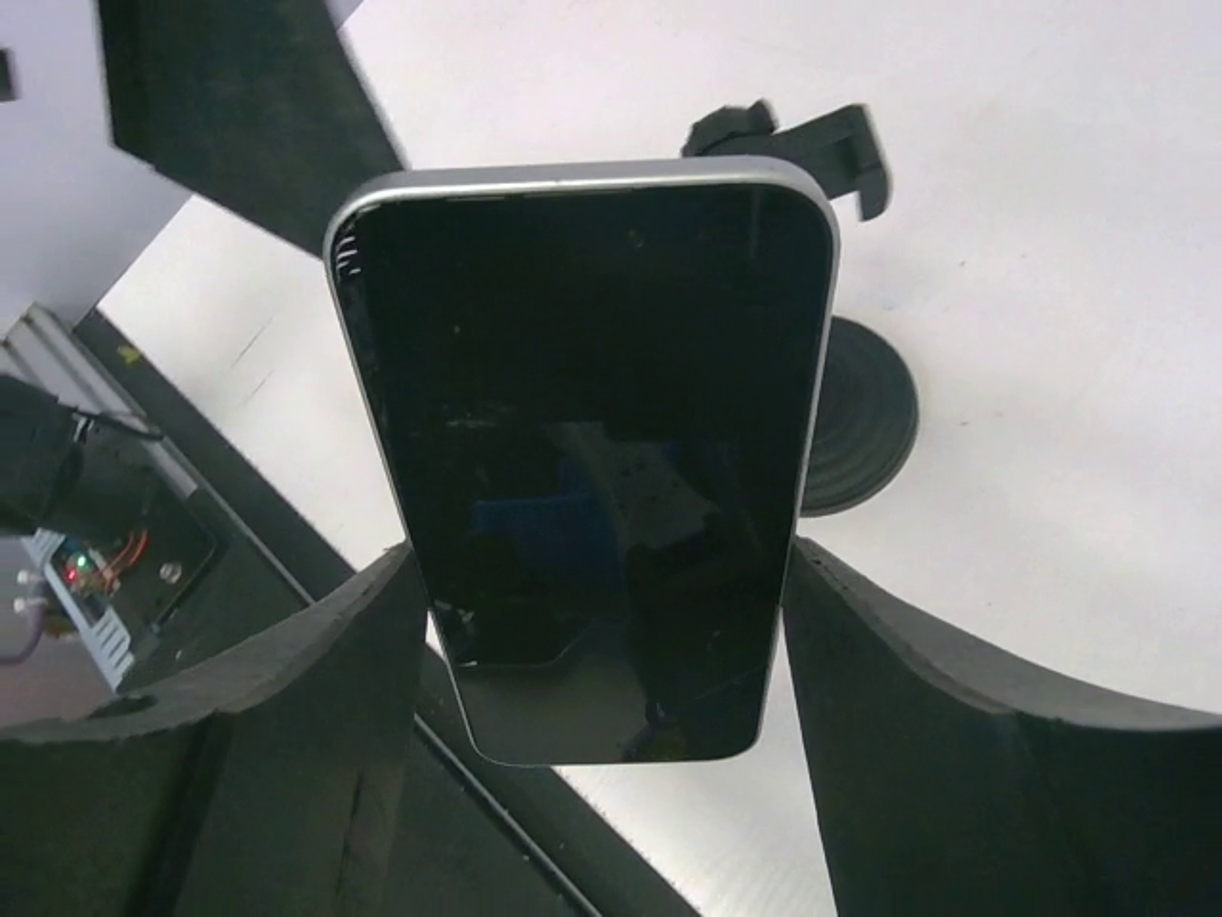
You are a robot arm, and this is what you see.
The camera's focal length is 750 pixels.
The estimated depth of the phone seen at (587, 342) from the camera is 0.111 m.
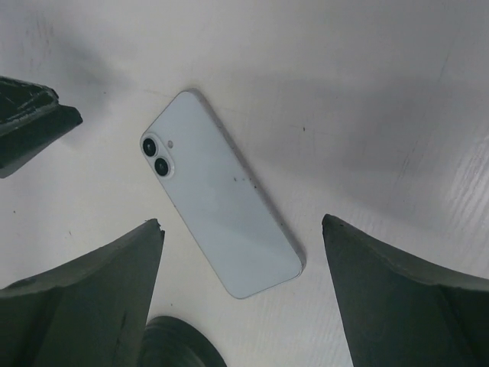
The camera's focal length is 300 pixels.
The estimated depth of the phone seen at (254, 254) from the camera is 0.214 m.
